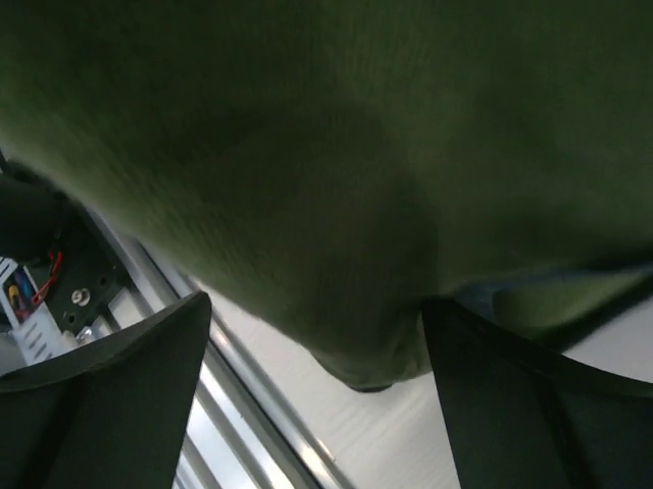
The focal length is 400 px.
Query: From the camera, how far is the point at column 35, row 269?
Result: Maybe 33.7 cm.
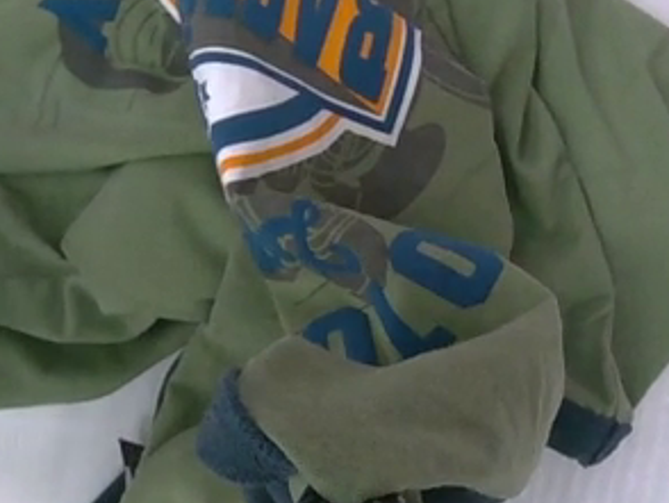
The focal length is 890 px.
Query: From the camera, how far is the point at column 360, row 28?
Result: Maybe 26.4 cm.
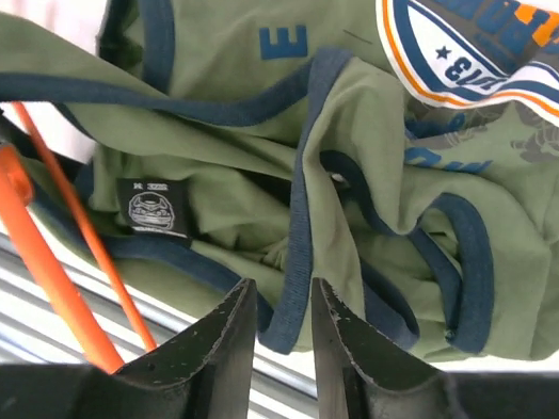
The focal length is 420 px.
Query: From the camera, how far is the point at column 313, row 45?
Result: Maybe 23.0 cm.
